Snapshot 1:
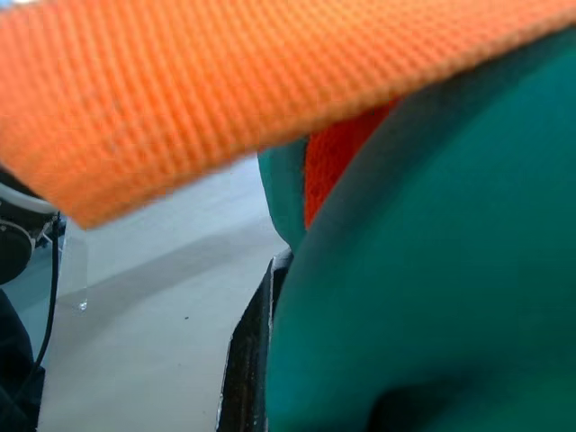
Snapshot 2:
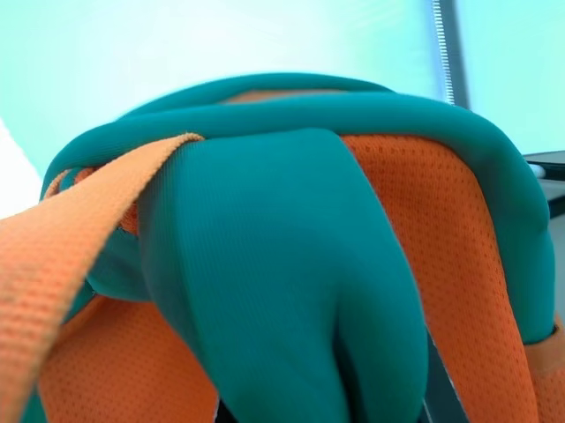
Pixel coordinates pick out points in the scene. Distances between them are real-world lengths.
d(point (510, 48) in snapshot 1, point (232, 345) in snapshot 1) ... 2.7 in
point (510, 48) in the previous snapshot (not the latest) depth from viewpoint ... 1.7 in
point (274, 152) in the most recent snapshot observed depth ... 2.8 in
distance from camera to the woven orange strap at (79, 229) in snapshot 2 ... 2.3 in
